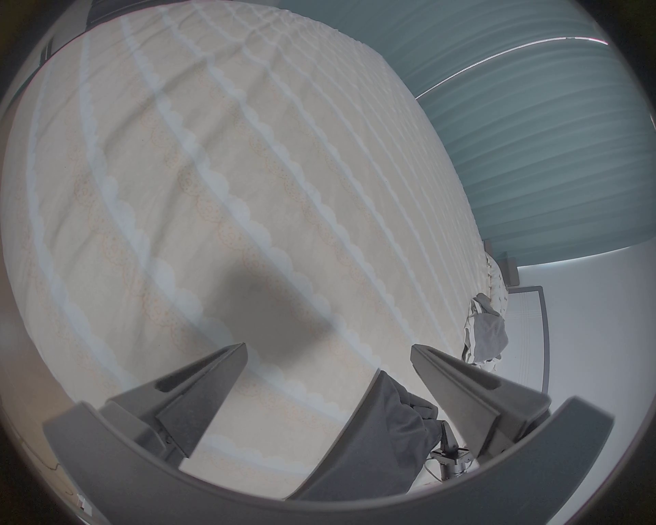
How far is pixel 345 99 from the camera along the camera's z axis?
25.3 cm

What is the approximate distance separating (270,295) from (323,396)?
117 mm

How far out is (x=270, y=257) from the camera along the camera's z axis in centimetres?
14.5

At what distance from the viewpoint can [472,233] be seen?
30.71 inches

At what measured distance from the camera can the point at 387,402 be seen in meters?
0.192

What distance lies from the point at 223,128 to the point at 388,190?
9.77 inches

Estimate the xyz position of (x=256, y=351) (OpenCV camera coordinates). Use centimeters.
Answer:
(-5.6, 7.0, 12.5)

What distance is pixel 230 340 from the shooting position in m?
0.115

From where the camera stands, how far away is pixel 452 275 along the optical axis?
1.408 ft

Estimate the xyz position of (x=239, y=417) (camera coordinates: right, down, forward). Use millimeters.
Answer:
(-70, 124, 104)

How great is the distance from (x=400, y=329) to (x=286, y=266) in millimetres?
196

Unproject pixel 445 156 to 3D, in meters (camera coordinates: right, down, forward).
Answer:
(0.609, -0.553, 0.731)

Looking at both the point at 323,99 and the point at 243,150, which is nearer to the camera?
the point at 243,150

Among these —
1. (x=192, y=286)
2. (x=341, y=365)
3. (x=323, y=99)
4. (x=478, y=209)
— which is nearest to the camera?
(x=192, y=286)

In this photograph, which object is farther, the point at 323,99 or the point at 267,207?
the point at 323,99

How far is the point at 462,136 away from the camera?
91.4cm

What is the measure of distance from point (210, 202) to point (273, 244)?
6.2cm

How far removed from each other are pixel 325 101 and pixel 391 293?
0.311 m

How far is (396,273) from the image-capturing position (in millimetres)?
253

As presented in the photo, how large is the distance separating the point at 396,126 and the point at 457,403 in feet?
1.756

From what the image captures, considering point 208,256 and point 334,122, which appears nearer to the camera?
point 208,256

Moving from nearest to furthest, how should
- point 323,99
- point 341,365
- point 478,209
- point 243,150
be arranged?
point 243,150 < point 341,365 < point 323,99 < point 478,209

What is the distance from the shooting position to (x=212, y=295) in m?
0.113
